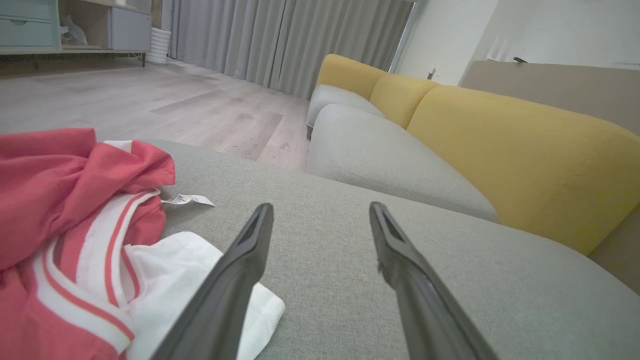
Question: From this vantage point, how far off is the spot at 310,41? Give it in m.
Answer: 3.167 m

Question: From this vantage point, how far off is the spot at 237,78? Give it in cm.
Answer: 323.3 cm

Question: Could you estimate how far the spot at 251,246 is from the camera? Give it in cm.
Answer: 8.1 cm

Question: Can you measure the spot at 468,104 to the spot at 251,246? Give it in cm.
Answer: 132.0 cm

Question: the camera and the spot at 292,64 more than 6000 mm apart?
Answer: no

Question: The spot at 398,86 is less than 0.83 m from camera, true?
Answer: no

